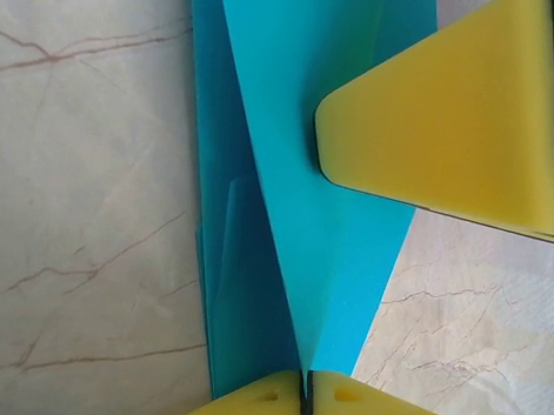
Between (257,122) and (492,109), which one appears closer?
(492,109)

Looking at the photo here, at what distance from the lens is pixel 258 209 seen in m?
0.087

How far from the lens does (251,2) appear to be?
8.4cm

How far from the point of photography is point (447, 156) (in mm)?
65

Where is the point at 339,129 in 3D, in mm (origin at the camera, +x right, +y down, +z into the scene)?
(11, -13, 79)

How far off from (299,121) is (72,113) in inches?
1.71

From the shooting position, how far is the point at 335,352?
0.352ft

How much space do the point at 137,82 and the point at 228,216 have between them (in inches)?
1.05

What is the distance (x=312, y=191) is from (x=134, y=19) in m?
0.046

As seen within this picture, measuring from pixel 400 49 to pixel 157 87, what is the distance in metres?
0.070

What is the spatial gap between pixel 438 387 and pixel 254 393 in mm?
102

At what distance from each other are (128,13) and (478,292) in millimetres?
162

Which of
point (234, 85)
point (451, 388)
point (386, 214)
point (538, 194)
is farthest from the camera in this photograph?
point (451, 388)

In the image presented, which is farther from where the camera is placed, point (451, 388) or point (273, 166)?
point (451, 388)

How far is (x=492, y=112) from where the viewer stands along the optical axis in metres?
0.061

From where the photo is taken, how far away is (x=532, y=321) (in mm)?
242

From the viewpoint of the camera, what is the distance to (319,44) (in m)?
0.097

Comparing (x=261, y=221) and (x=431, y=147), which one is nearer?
(x=431, y=147)

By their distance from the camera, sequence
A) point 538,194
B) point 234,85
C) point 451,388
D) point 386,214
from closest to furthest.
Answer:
point 538,194 < point 234,85 < point 386,214 < point 451,388

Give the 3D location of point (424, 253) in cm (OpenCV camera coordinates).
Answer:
(4.6, 1.4, 14.1)

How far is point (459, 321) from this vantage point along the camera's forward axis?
166 millimetres

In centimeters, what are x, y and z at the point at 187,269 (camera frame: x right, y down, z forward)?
(-1.5, 1.0, 7.8)

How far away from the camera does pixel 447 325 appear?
0.158m
